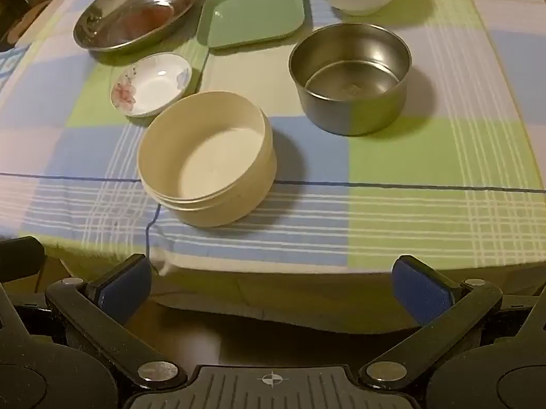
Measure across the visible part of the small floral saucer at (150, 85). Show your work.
Physical span ≈ 10.2 cm
Edges: (117, 108), (187, 60)
Span in the image = √((187 - 117)² + (108 - 60)²) = 85 px
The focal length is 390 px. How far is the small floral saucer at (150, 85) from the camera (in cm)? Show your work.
Depth = focal length · physical span / span in the image = 390 · 10.2 / 85 = 46.8 cm
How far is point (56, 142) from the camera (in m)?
0.445
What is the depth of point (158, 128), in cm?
35.0
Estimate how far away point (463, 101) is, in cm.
35.0
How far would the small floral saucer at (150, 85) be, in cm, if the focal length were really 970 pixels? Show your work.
Depth = focal length · physical span / span in the image = 970 · 10.2 / 85 = 116.4 cm
